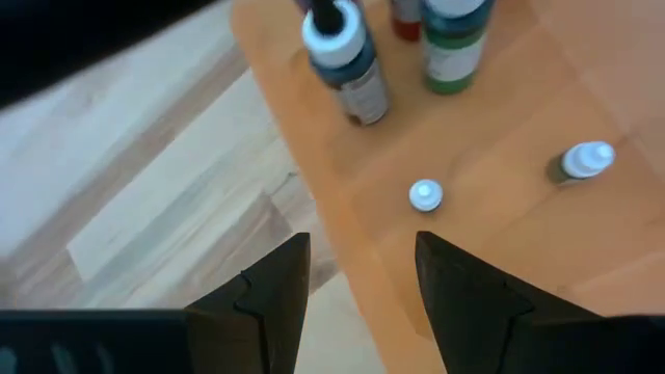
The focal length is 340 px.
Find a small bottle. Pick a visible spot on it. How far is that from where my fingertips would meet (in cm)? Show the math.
Where the fingertips would meet: pixel (366, 249), depth ≈ 11.0 cm
Small bottle: pixel (587, 159), depth ≈ 17.4 cm
Forward = object depth − fingertip depth = 17.4 − 11.0 = 6.4 cm
Right of the fingertips ≈ 12.2 cm
Down from the fingertips ≈ -3.5 cm
Total distance = √(forward² + right² + down²) = √(6.4² + 12.2² + (-3.5)²) = 14.2 cm
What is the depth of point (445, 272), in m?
0.081
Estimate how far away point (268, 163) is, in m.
0.268
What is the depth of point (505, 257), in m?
0.217
